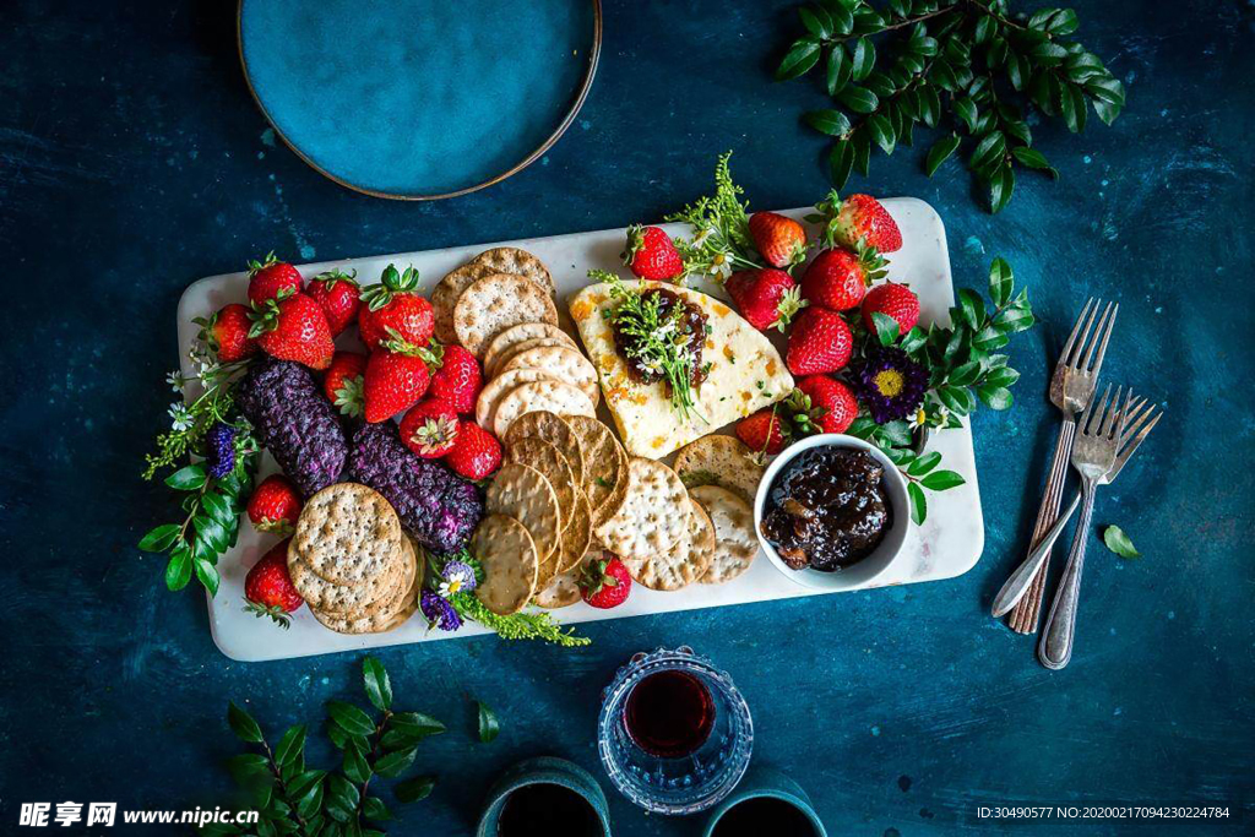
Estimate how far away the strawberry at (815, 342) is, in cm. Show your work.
Endpoints: (811, 306), (811, 376)
Physical span: about 4.0 cm
Span in the image = 376 - 306 = 70 px
Focal length: about 1180 px
Depth = focal length * physical span / span in the image = 1180 * 4.0 / 70 = 67.4 cm
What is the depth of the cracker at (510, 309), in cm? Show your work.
Endpoints: (454, 333), (550, 294)
Physical span: about 6.0 cm
Span in the image = sqrt((550 - 454)^2 + (333 - 294)^2) = 104 px
Depth = focal length * physical span / span in the image = 1180 * 6.0 / 104 = 68.1 cm
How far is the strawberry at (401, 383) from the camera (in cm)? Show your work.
Endpoints: (384, 345), (384, 421)
Physical span: about 4.3 cm
Span in the image = 421 - 345 = 76 px
Depth = focal length * physical span / span in the image = 1180 * 4.3 / 76 = 66.8 cm
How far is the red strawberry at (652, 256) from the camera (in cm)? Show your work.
Endpoints: (622, 257), (681, 257)
Physical span: about 3.4 cm
Span in the image = 681 - 622 = 59 px
Depth = focal length * physical span / span in the image = 1180 * 3.4 / 59 = 68.0 cm
